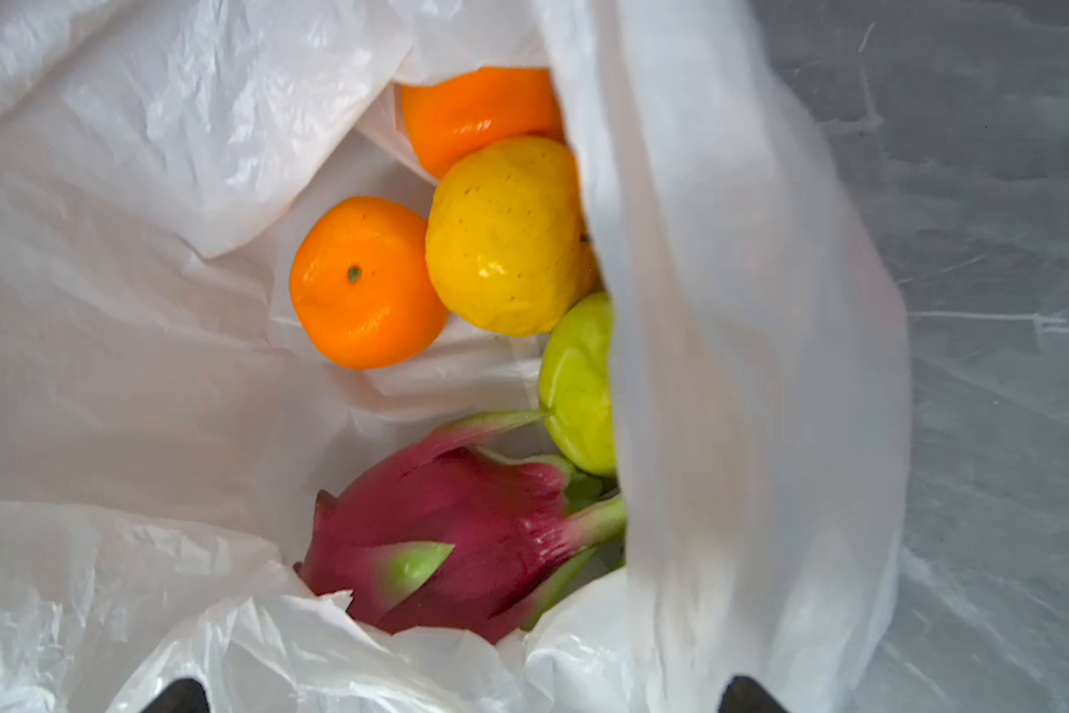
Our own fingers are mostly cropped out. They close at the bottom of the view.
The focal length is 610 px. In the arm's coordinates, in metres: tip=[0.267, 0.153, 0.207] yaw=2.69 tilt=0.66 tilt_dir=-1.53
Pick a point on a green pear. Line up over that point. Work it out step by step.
Green pear: at (582, 389)
Spot straight below the gripper: (585, 547)
Offset right in the picture ≈ 0.001 m
Offset up in the picture ≈ 0.054 m
Picture right, in the arm's axes = (cos(yaw), sin(yaw)) = (cos(2.69), sin(2.69)) = (-0.900, 0.436)
Picture up, in the arm's axes = (-sin(yaw), cos(yaw)) = (-0.436, -0.900)
Move = offset right × picture right + offset up × picture up = 0.001 × (-0.900, 0.436) + 0.054 × (-0.436, -0.900) = (-0.024, -0.048) m
Goal = tip + move = (0.267, 0.153) + (-0.024, -0.048) = (0.243, 0.105) m
Length of the move = √((-0.024)² + (-0.048)²) = 0.054 m
Lined up already (within 0.02 m)? 0.054 ≥ 0.02, so no
